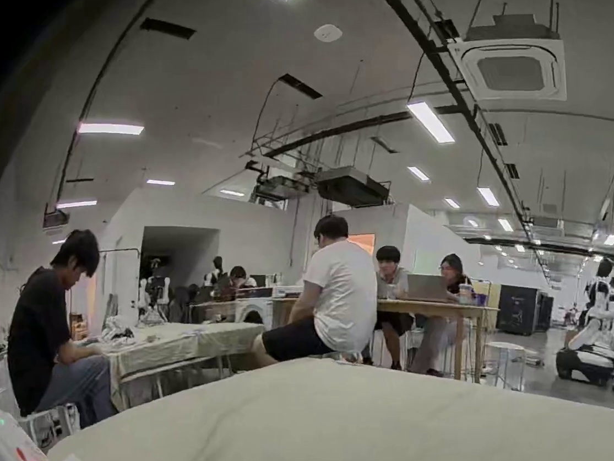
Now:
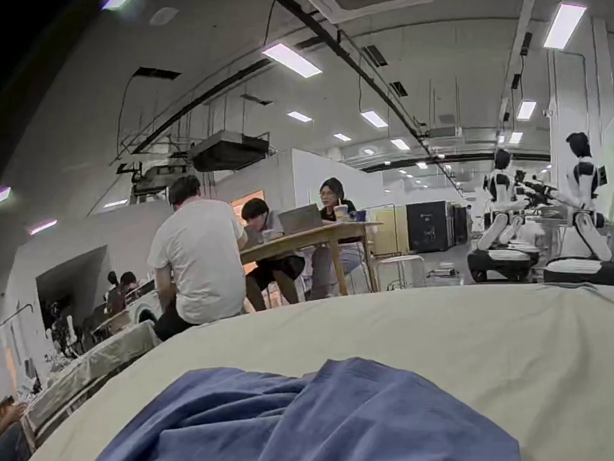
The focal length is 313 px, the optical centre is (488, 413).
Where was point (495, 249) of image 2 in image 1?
[584, 351]
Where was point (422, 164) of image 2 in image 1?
[519, 246]
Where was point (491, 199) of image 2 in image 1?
[587, 302]
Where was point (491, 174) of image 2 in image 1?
[592, 279]
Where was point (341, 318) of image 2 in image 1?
[508, 416]
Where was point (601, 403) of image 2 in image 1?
out of view
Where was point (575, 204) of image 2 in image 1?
out of view
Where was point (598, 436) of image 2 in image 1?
out of view
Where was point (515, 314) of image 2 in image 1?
out of view
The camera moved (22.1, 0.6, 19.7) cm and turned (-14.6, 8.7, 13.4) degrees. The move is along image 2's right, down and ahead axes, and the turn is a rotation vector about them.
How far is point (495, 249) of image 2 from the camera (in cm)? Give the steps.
Match in image 1: (584, 351)
Lens distortion: too large to triangulate
Depth by eye: about 324.0 cm
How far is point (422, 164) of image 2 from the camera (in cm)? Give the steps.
Match in image 1: (519, 246)
Lens distortion: too large to triangulate
Depth by eye: about 572.2 cm
